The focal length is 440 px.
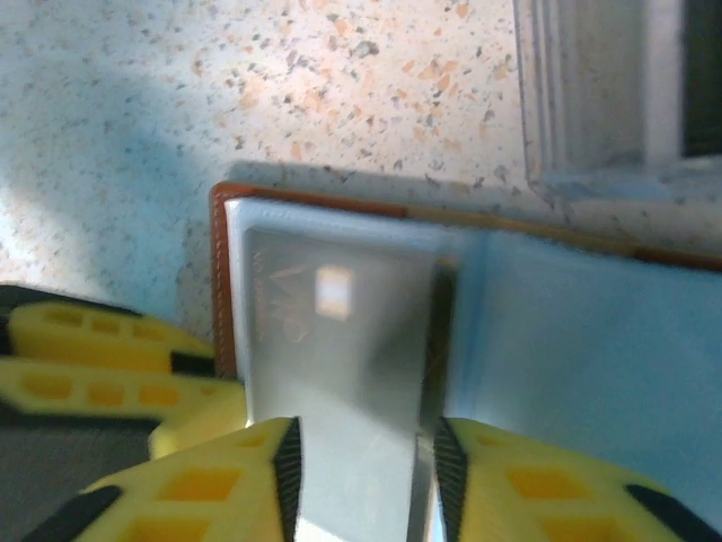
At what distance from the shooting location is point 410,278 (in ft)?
0.314

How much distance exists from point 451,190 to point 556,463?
0.057 metres

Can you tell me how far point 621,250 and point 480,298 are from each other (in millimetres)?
28

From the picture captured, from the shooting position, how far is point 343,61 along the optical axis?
0.103 meters

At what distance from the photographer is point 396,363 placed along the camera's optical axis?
101 mm

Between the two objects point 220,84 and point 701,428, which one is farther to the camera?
point 220,84

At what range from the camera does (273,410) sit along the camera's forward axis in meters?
0.124

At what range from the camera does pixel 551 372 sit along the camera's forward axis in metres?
0.088

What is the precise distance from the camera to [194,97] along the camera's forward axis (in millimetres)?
127

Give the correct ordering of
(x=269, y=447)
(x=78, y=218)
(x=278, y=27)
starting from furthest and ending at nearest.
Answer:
(x=78, y=218)
(x=278, y=27)
(x=269, y=447)

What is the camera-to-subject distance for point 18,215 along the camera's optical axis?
0.188m

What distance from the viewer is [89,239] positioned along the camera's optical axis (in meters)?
0.167

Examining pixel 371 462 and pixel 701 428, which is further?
pixel 371 462

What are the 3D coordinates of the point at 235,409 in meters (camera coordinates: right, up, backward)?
(-0.036, -0.038, -0.124)

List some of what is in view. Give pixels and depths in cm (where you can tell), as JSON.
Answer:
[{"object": "grey card", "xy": [337, 340], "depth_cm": 10.8}, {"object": "clear box", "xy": [593, 102]}]

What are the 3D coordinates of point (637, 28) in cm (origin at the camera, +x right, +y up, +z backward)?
(4.8, 4.3, -7.6)

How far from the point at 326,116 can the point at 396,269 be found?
0.140 feet
